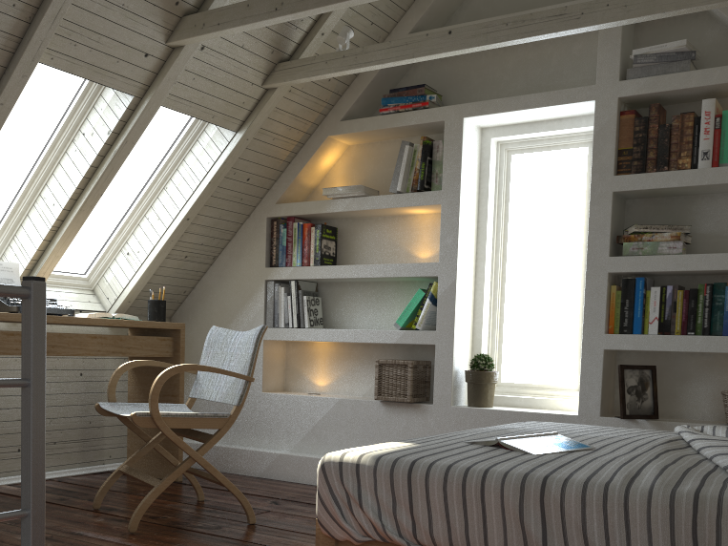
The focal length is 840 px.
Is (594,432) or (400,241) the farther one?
(400,241)

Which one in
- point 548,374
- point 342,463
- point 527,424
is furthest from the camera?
point 548,374

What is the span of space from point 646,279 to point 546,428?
1.04 metres

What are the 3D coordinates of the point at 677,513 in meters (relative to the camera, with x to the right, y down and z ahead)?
(0.61, 0.46, 1.59)

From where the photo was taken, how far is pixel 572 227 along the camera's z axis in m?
4.07

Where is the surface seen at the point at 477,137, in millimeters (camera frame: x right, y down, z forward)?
(535, -626, 4153)

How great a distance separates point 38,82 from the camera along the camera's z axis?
11.6 feet

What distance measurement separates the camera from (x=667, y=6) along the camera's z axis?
306 centimetres

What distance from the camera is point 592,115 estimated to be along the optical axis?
392 centimetres

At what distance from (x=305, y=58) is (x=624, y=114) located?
1374 mm

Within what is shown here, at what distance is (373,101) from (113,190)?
138cm

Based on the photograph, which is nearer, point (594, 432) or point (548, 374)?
point (594, 432)

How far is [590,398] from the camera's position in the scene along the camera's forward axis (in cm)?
357

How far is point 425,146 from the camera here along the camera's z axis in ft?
13.4

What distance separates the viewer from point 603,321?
3.58 m

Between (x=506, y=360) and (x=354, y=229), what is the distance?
106 cm

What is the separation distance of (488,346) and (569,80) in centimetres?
126

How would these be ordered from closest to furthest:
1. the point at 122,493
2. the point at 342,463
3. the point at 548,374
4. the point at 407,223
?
the point at 342,463 < the point at 122,493 < the point at 548,374 < the point at 407,223

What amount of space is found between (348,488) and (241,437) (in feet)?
8.83

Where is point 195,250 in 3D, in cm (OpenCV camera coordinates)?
(-91, -12, 457)

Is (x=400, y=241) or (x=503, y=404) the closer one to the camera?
(x=503, y=404)

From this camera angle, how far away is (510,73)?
414 centimetres

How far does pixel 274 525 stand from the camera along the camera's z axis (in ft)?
10.5
